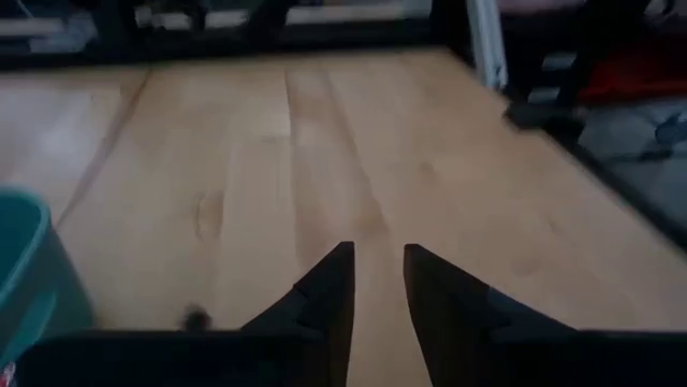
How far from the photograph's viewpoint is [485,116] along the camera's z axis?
0.956ft

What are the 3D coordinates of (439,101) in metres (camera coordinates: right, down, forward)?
(0.084, -0.086, 0.312)

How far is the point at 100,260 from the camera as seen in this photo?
0.178 m

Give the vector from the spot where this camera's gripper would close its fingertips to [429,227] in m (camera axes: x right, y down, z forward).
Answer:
(0.037, -0.002, 0.086)

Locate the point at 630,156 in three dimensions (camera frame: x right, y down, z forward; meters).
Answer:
(1.201, -0.171, 1.451)

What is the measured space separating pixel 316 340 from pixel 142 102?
1.108 ft

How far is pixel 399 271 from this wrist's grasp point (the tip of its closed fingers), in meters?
0.068

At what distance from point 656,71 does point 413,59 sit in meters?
1.710

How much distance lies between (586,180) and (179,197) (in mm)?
262

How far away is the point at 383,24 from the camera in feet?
1.382

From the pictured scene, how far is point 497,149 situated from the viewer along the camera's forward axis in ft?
0.832

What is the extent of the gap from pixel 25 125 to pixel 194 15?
0.206 meters

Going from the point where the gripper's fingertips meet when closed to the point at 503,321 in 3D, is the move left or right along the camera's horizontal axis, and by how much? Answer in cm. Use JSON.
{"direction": "right", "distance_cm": 1.7}

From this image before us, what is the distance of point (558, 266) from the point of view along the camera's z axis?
0.175 meters

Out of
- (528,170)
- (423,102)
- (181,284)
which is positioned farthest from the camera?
(423,102)

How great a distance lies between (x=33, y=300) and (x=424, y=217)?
6.78 inches

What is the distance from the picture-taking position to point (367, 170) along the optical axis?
23.6 centimetres

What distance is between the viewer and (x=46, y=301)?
4.51 inches

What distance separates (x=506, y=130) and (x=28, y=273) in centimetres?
29.1

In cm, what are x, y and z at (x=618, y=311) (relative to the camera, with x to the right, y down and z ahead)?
(12.4, 5.2, 15.6)

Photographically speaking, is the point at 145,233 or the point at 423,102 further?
the point at 423,102

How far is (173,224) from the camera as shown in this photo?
0.650 ft

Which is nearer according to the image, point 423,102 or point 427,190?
point 427,190

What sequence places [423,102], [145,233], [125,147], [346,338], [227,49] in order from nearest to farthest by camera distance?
[346,338]
[145,233]
[125,147]
[423,102]
[227,49]

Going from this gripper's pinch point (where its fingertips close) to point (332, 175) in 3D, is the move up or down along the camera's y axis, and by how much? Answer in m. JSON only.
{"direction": "up", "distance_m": 0.033}

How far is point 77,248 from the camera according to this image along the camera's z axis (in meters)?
0.184

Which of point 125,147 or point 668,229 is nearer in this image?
point 668,229
